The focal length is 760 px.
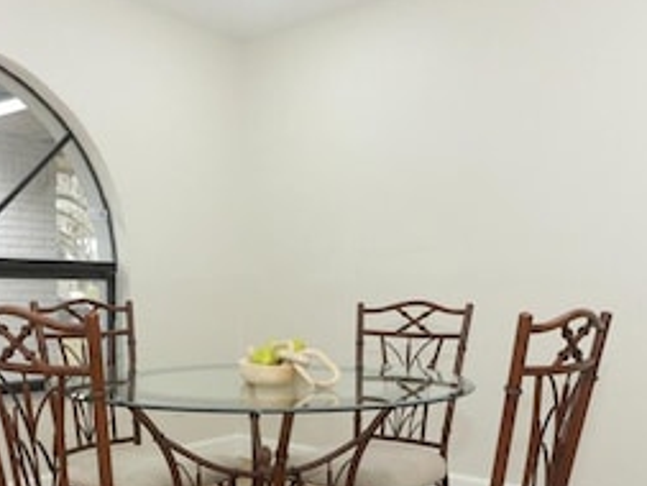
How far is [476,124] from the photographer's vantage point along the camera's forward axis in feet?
11.6

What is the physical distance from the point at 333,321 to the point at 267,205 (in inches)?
30.0

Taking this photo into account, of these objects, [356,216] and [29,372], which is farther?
[356,216]

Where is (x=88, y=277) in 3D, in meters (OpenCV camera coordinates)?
(-1.15, 0.17, 3.63)

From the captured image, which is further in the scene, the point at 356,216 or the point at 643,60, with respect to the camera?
the point at 356,216

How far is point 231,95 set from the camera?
4317mm

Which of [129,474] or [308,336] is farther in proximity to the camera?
[308,336]

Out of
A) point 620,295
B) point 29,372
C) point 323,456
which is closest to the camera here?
point 29,372

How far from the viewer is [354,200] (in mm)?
3886

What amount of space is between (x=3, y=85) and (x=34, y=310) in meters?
2.26

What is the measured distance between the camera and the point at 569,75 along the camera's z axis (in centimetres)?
330

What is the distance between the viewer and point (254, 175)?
428cm

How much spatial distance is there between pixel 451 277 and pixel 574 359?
74.5 inches

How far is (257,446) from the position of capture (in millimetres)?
2046

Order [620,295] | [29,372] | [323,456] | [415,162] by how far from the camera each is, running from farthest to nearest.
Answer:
[415,162] > [620,295] > [323,456] > [29,372]

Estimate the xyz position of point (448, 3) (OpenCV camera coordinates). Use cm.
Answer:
(54, -104, 364)

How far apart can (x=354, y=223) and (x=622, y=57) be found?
1355mm

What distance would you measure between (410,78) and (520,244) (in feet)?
3.14

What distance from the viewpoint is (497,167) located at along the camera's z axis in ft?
11.3

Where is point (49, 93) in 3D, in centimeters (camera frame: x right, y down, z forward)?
(-121, -65, 338)

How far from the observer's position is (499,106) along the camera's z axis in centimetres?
346

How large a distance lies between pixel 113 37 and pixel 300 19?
3.16 ft

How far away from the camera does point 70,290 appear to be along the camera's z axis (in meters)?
3.58
